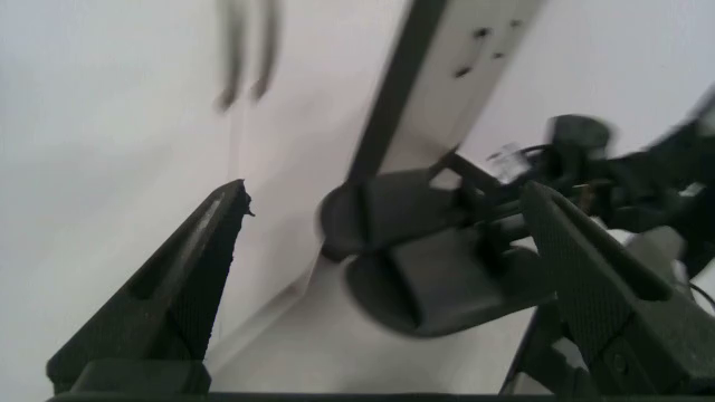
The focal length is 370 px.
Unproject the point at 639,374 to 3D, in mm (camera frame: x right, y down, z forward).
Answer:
(59, 35, 74)

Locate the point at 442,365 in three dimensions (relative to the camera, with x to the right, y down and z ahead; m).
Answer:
(0.205, 0.368, 0.831)

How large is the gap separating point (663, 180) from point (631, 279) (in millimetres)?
334

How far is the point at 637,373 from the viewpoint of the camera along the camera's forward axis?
74 mm

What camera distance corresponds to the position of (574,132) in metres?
0.32

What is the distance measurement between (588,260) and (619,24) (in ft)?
3.86

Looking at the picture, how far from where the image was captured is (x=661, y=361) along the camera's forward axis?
0.07m

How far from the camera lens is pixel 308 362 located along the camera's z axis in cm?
75.3

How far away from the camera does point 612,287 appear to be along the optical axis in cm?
8.2

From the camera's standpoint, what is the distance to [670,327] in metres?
0.07

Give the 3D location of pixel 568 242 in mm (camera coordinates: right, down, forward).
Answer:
(59, 10, 100)

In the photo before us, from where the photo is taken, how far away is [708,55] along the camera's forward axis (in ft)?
2.92

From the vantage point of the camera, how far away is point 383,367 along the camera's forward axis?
796 mm

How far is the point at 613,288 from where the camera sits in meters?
0.08
